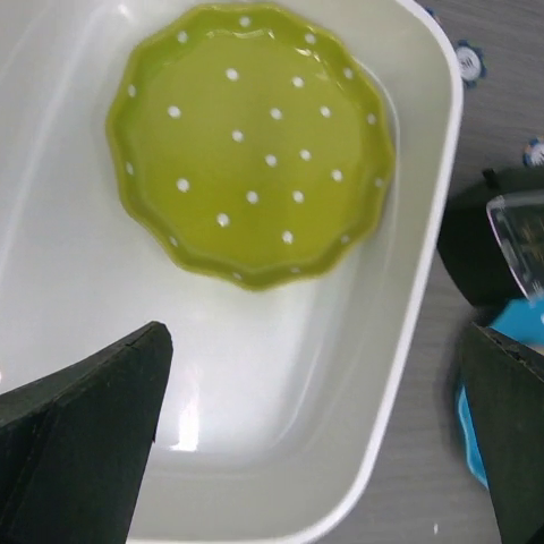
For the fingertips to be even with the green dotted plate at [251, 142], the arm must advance 21.0 cm.
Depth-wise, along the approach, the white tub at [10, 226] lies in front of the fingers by 13.4 cm.
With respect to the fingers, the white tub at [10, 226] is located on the left.
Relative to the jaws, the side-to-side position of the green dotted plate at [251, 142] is 5.3 cm left.
